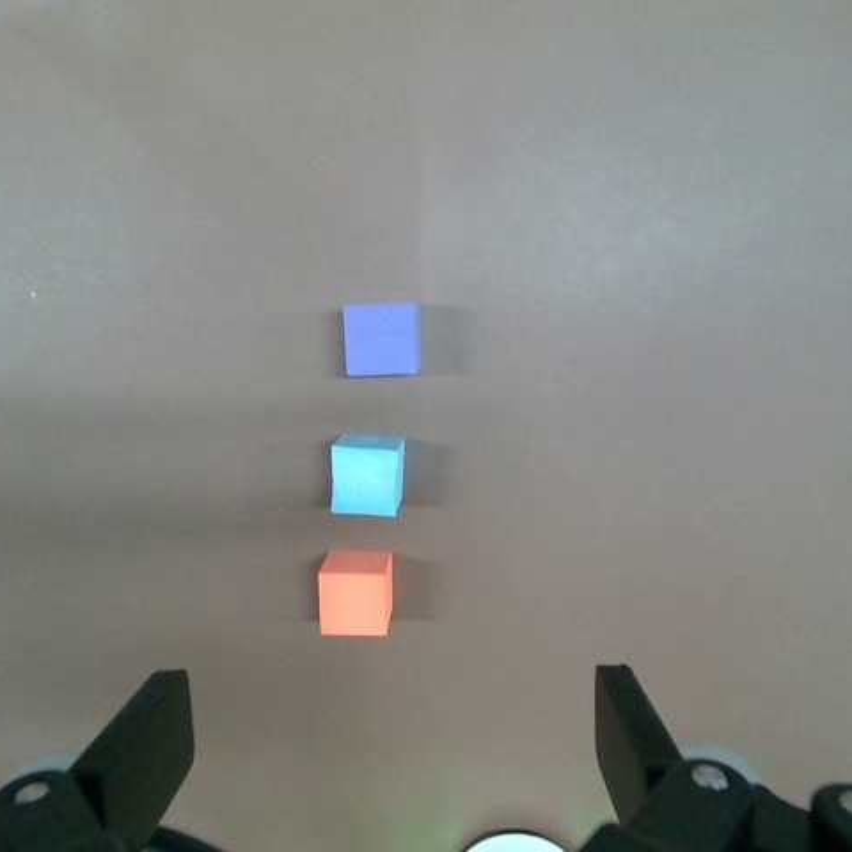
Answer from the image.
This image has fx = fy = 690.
The gripper must shift which way to line up with the sky-blue block at (366, 460), left or right? left
How far must the end effector move forward until its tips are level with the sky-blue block at (366, 460), in inches? No need to be exact. 17
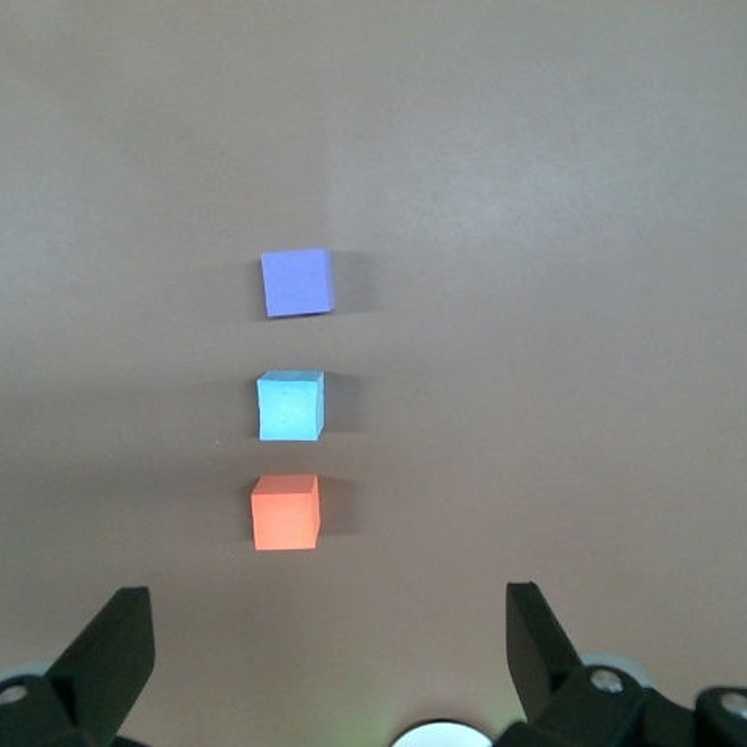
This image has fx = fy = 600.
The gripper must shift which way to line up with the sky-blue block at (291, 396), left or right? left
How far must the end effector move forward until its tips are level with the sky-blue block at (291, 396), in inches? No need to be exact. 17
